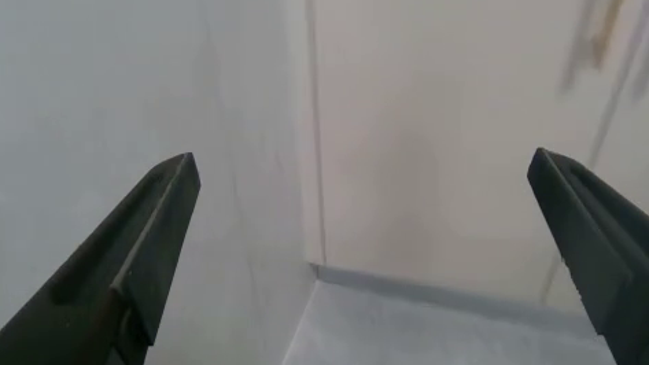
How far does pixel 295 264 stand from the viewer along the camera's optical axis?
78.8 cm

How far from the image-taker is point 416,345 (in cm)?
83.9

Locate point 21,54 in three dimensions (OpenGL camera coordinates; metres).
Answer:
(-0.189, 0.080, -0.281)

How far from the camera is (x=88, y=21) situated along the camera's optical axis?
327mm

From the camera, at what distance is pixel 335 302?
3.020 feet

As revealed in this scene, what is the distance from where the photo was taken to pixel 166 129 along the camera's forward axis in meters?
0.427

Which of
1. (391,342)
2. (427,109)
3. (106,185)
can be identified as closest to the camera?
(106,185)

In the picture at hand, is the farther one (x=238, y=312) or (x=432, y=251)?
(x=432, y=251)

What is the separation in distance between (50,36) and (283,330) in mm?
608

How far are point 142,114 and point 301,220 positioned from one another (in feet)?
1.389

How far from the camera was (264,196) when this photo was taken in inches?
24.95

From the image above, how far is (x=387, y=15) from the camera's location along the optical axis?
57.5 cm

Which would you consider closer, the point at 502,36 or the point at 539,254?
the point at 502,36

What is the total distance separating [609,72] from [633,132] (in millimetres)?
93

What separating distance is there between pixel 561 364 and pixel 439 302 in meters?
0.240

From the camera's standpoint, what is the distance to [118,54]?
359mm

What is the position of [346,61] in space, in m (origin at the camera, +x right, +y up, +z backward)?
(0.030, 0.168, -0.625)

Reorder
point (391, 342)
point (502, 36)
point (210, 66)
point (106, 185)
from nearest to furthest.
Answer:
point (106, 185) < point (210, 66) < point (502, 36) < point (391, 342)

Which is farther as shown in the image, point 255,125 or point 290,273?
point 290,273

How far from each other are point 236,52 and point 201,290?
27.6 centimetres

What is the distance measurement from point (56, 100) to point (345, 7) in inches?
15.21

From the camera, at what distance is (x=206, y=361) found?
0.546m

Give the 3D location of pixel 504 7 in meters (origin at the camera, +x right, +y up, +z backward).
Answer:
(0.214, 0.208, -0.530)
